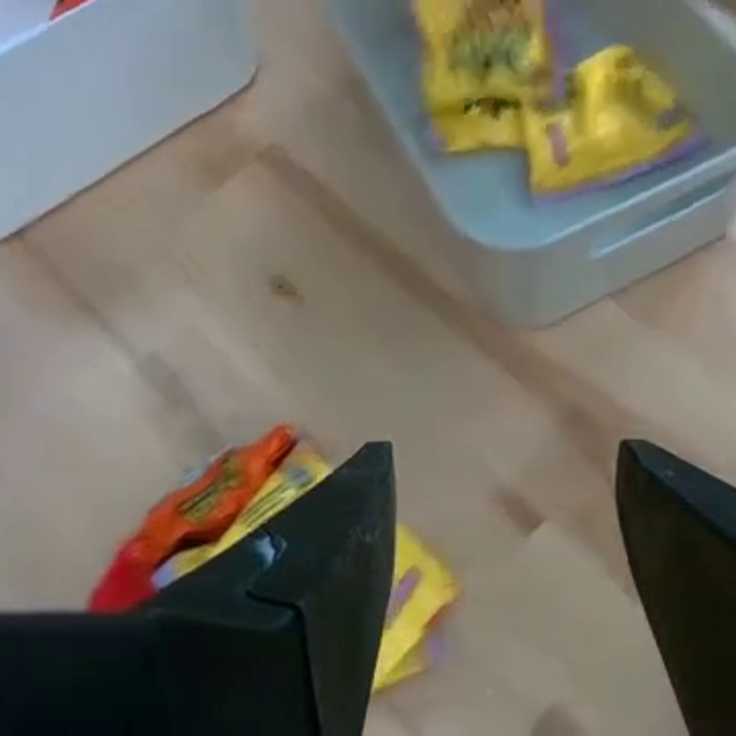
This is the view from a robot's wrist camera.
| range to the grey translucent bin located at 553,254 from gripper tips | 119 millimetres |
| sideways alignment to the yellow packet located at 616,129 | 56 millimetres to the right |
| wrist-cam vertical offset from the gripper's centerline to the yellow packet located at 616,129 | 50 millimetres up |
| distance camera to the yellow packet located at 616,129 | 288 millimetres |
